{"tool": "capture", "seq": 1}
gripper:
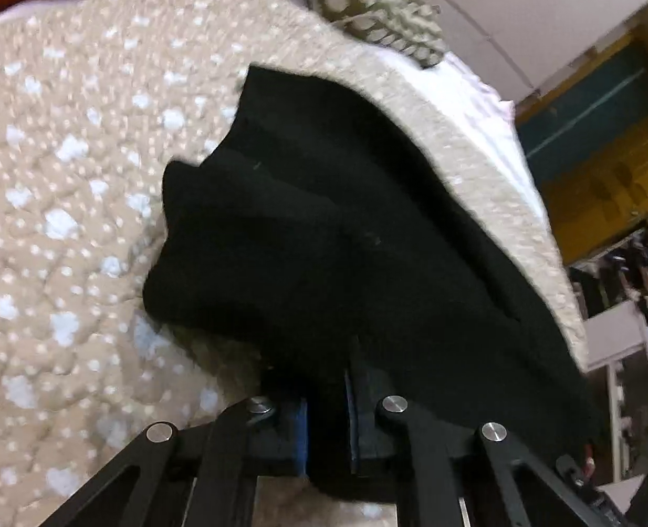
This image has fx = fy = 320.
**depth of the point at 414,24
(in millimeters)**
The point at 414,24 sits about 519mm away.

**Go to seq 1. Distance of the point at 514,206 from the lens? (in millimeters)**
455mm from the camera.

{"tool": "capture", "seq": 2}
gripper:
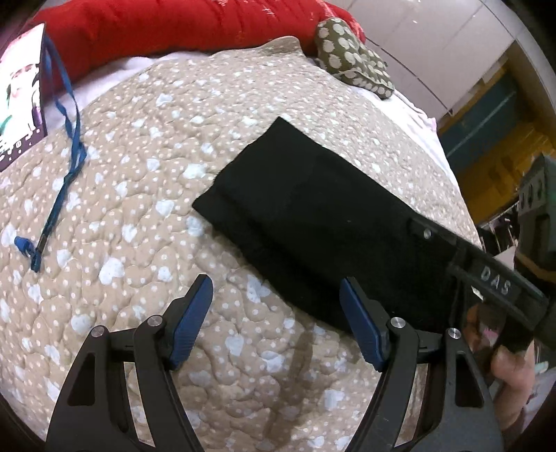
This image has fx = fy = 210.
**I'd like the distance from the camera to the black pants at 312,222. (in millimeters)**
I'd say 146mm.

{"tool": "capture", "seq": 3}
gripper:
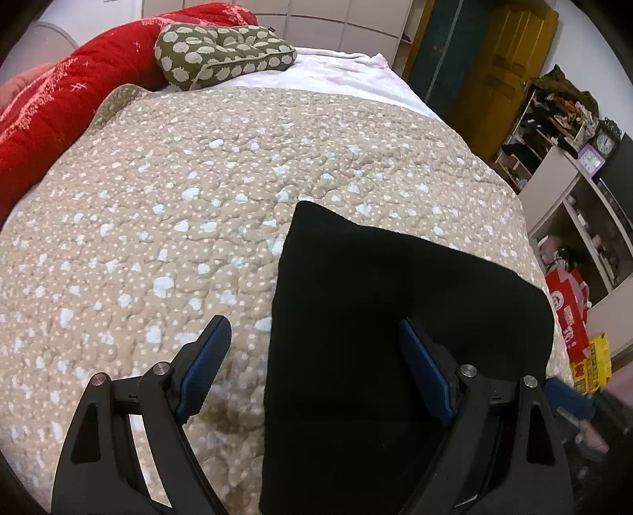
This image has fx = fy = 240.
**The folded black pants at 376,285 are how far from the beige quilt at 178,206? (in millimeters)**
approx 182mm

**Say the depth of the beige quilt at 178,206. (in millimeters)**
The depth is 196mm.

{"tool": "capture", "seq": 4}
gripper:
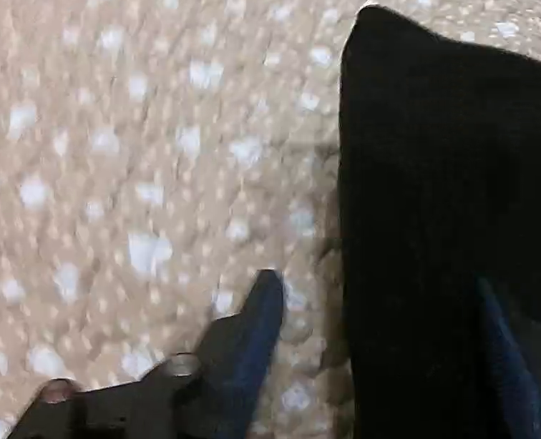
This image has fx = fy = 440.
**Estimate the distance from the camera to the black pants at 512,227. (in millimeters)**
Maybe 118mm.

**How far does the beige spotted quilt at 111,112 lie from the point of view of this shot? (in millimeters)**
Estimated at 190mm.

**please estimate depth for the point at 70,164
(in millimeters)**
175mm or so.

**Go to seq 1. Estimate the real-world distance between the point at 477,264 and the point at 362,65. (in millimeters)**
roughly 291mm

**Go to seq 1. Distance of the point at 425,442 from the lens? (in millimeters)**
It's about 63mm away.

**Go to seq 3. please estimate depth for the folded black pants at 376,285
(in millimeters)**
Approximately 144mm.

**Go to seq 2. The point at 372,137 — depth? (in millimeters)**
I'd estimate 334mm.

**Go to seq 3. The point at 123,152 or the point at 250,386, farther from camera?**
I'd go with the point at 123,152.

